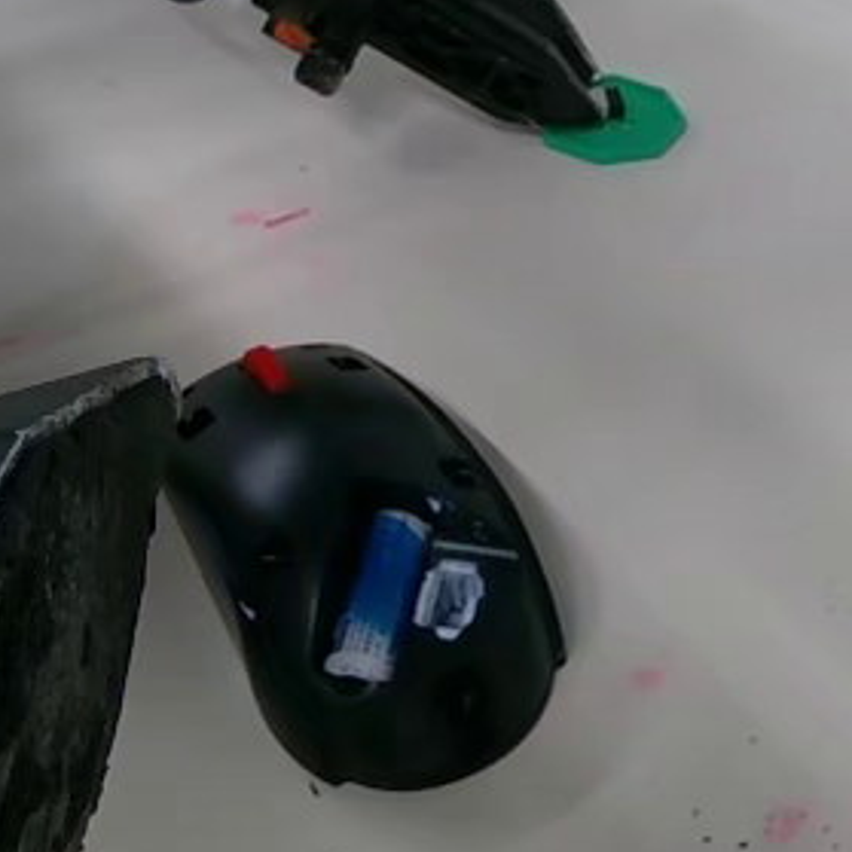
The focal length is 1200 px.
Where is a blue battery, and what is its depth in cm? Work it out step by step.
Position in the image: (398, 535)
Edge pixels: (355, 676), (409, 513)
Span in the image = √((409 - 355)² + (676 - 513)²) = 172 px
True span ≈ 3.1 cm
Distance from the camera = focal length · true span / span in the image = 1200 · 3.1 / 172 = 21.6 cm
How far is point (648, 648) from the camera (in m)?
0.229
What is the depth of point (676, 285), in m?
0.313
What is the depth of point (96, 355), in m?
0.295
